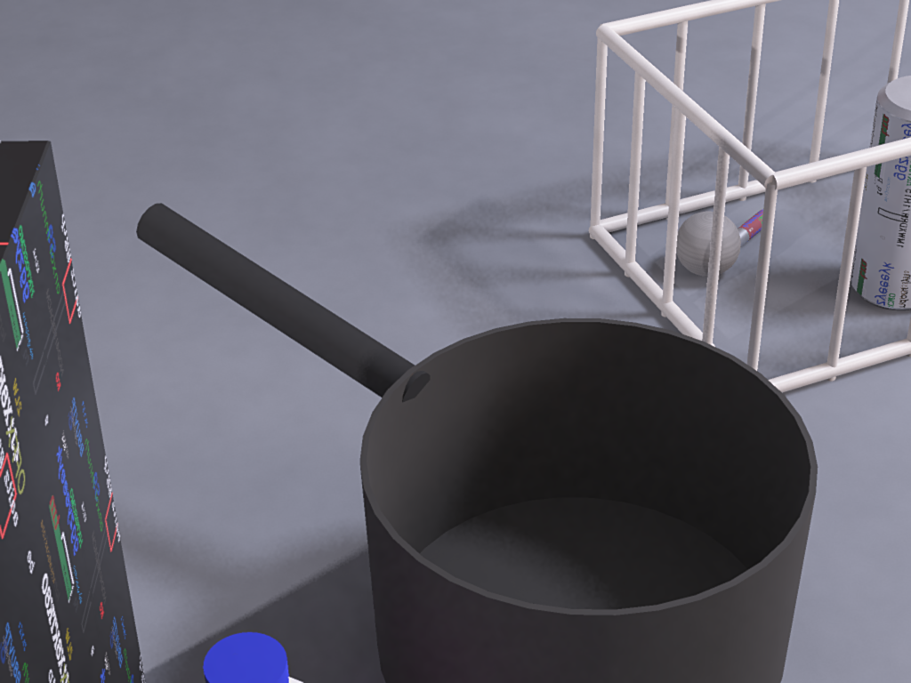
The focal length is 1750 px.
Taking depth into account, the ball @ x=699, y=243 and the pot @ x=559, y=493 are 220 millimeters apart.
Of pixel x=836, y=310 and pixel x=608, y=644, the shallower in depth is pixel x=608, y=644.
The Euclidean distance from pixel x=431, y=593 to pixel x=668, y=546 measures 198 millimeters.
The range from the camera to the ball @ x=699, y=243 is 1053 millimeters.
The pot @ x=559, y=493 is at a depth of 909 millimeters.
